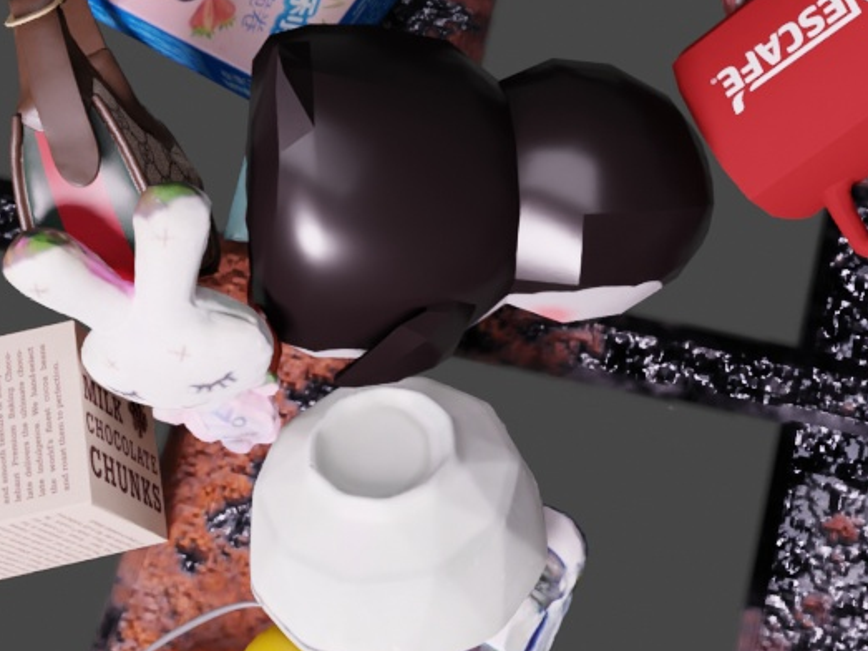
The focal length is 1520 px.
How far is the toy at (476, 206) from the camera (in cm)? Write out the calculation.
Endpoints: (240, 197), (712, 197)
Real span ≈ 18.4 cm
Span in the image = 712 - 240 = 472 px
Depth = focal length × real span / span in the image = 1520 × 18.4 / 472 = 59.3 cm
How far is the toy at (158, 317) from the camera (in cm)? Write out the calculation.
Endpoints: (142, 192), (265, 445)
Real span ≈ 10.1 cm
Span in the image = √((265 - 142)² + (445 - 192)²) = 281 px
Depth = focal length × real span / span in the image = 1520 × 10.1 / 281 = 54.6 cm
